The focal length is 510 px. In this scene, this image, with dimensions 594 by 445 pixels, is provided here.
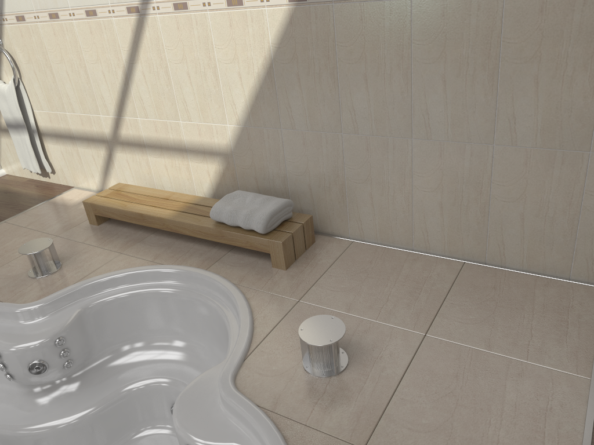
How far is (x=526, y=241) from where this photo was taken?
1941 mm

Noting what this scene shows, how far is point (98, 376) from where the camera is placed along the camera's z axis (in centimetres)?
227

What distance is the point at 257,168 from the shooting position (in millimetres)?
2469

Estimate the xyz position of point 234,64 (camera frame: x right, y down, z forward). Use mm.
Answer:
(-275, -699, 2266)

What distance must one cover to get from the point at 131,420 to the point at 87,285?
2.06 ft

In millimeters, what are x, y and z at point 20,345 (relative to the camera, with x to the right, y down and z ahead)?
(-1083, 480, 2011)

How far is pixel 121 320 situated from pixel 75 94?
1.41m

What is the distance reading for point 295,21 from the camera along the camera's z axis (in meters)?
2.02

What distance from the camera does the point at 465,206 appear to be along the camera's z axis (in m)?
2.00

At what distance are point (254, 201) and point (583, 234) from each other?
1.30 m

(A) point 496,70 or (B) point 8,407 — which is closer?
(A) point 496,70

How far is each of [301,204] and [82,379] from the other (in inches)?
49.0

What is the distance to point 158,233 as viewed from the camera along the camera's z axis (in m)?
2.63

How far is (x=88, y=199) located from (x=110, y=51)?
2.56ft

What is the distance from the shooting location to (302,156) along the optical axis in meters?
2.30

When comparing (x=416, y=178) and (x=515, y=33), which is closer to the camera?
(x=515, y=33)

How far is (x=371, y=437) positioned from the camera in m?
1.40

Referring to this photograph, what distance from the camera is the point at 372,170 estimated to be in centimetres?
215

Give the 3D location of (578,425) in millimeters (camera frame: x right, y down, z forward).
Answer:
(744, 536, 1360)

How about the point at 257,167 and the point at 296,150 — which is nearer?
the point at 296,150

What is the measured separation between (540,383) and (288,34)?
1.54m

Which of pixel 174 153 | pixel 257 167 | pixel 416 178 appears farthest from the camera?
pixel 174 153

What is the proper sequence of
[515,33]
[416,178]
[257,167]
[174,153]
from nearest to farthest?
[515,33] < [416,178] < [257,167] < [174,153]
